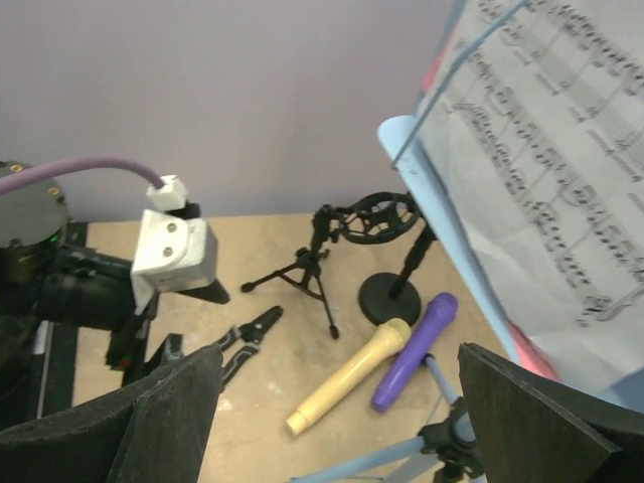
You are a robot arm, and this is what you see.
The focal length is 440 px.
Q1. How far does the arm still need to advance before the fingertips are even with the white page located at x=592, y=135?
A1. 6.9 cm

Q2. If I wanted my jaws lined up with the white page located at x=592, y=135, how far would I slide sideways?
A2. right 9.9 cm

